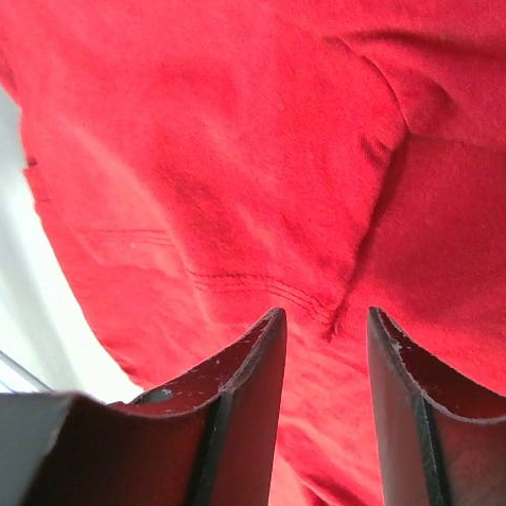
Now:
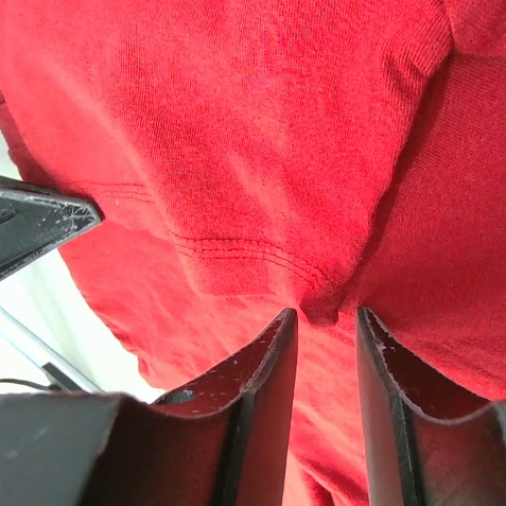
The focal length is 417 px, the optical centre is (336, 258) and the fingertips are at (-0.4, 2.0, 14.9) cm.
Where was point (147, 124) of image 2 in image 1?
[171, 184]
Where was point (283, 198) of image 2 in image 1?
[283, 240]
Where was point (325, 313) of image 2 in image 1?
[320, 335]
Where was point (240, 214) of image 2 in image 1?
[246, 254]
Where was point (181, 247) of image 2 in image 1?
[197, 283]
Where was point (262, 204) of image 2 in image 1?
[265, 245]
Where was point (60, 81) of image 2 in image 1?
[93, 149]
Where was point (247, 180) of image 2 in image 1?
[253, 226]
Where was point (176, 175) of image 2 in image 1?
[194, 224]
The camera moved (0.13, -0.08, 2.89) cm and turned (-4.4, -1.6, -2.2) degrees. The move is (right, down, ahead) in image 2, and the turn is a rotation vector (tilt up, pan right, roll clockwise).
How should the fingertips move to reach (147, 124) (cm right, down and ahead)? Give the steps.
In image 1: (171, 184)
Lens distortion: small
Without the rotation = (171, 184) rotated by (4.4, 1.6, 2.2) degrees = (185, 145)
Parallax in x = 185 - 147 = 38 px
Pixels from centre = 185 - 336 = -151 px
Depth = (focal length * move right - pixels from centre * move ahead) / parallax = (417 * 0.13 - (-151) * 2.89) / 38 = (54.21 - (-436.39)) / 38 = 490.6 / 38 = 12.9 cm
Right of the camera = (x - centre x) * depth / focal length = (147 - 336) * 12.9 / 417 = -5.8 cm
Down from the camera = (y - centre y) * depth / focal length = (124 - 258) * 12.9 / 417 = -4.1 cm
From the fingertips = (right, down, depth) - fingertips = (-5.8, -4.1, 12.9) - (-0.4, 2.0, 14.9) = (-5.4, -6.1, -2.0) cm
Would the fingertips close on that exact spot? no
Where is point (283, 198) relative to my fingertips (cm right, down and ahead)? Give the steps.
In image 1: (283, 240)
Lens distortion: small
Without the rotation = (283, 240) rotated by (4.4, 1.6, 2.2) degrees = (296, 206)
Parallax in x = 296 - 283 = 13 px
Pixels from centre = 296 - 336 = -40 px
Depth = (focal length * move right - pixels from centre * move ahead) / parallax = (417 * 0.13 - (-40) * 2.89) / 13 = (54.21 - (-115.6)) / 13 = 169.81 / 13 = 13.1 cm
Right of the camera = (x - centre x) * depth / focal length = (283 - 336) * 13.1 / 417 = -1.7 cm
Down from the camera = (y - centre y) * depth / focal length = (198 - 258) * 13.1 / 417 = -1.9 cm
From the fingertips = (right, down, depth) - fingertips = (-1.7, -1.9, 13.1) - (-0.4, 2.0, 14.9) = (-1.3, -3.9, -1.8) cm
Would the fingertips close on that exact spot? no
